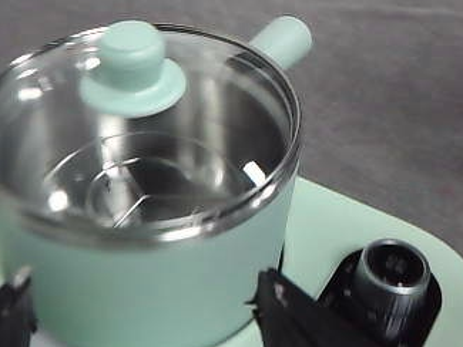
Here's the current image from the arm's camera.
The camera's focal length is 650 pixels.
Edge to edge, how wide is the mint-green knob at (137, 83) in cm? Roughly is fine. 4 cm.
